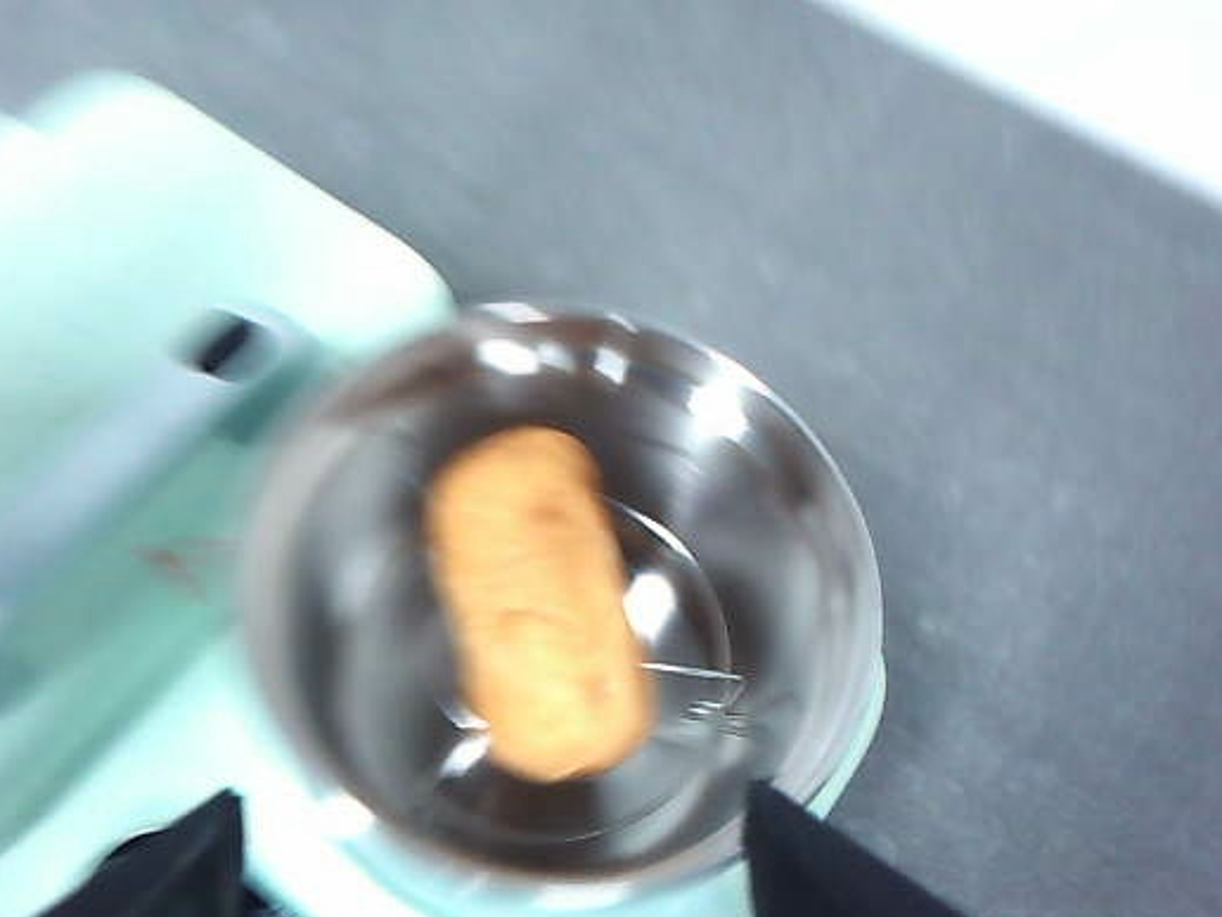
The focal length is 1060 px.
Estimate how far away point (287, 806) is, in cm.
31.5
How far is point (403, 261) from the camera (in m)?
0.356
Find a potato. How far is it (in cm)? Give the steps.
Location: (538, 607)
Endpoints: (493, 435), (581, 775)
Size in pixels = √((581 − 493)² + (775 − 435)²) = 351 px
Actual size ≈ 9.0 cm
Depth = focal length × actual size ÷ size in pixels = 1060 × 9.0 ÷ 351 = 27.2 cm
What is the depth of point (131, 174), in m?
0.367
